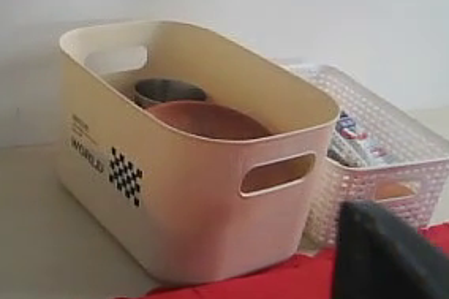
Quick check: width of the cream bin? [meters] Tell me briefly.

I'd say 0.241 metres.

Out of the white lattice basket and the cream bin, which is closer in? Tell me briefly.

It's the cream bin.

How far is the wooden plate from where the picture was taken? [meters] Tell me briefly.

0.695 metres or so.

